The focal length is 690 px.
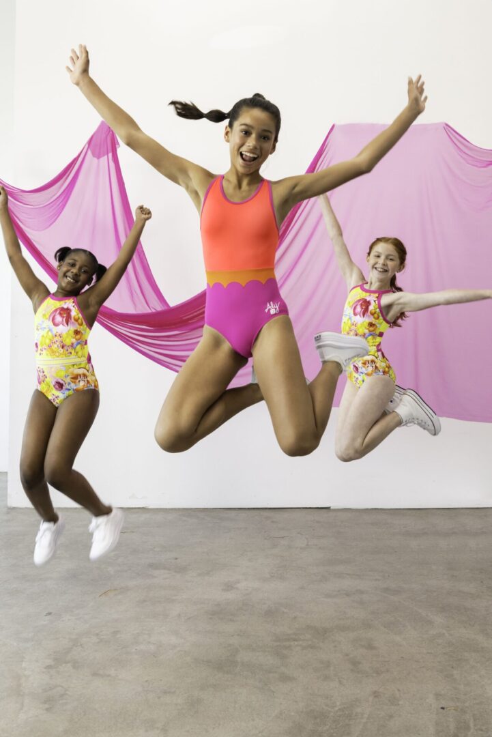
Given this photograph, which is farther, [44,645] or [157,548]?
[157,548]

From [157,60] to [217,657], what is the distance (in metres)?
3.92

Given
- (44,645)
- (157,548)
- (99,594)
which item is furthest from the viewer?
(157,548)

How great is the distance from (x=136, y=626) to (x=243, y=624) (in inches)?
18.4

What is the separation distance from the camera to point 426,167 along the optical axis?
479 centimetres

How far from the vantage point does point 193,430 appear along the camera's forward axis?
283cm

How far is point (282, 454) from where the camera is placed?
488cm

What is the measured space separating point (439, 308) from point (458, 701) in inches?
117

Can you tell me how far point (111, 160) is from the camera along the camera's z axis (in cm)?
477

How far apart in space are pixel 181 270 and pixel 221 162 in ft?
2.63

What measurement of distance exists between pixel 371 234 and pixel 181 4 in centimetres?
207

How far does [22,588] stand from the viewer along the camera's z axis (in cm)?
346

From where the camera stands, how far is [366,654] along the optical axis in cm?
273

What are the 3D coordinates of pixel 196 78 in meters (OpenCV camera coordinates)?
(-0.35, -2.02, 4.79)

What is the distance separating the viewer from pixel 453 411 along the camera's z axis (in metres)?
4.86

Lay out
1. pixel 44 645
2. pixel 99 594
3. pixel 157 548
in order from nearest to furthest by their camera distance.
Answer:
pixel 44 645 → pixel 99 594 → pixel 157 548

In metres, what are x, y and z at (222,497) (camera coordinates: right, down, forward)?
(-0.17, 0.93, 4.94)

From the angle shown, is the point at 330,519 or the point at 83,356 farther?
the point at 330,519

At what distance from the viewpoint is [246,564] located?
3811 millimetres

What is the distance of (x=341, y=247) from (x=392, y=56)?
1568 mm

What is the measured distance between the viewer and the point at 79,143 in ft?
16.0

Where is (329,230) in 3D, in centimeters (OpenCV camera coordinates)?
(52, -85, 423)

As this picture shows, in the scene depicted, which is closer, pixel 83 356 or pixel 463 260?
pixel 83 356
